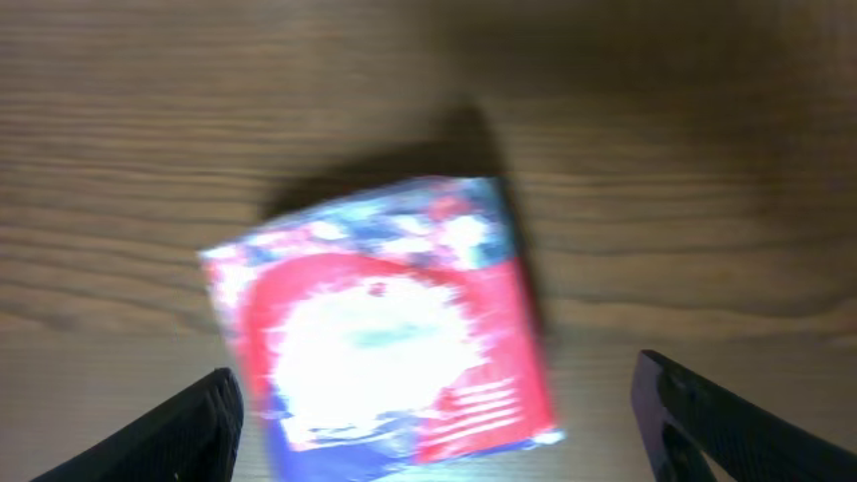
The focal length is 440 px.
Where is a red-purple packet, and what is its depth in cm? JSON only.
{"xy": [370, 299], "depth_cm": 17.9}
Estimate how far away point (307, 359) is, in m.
0.182
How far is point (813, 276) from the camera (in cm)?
22.7
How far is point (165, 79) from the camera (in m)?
0.242
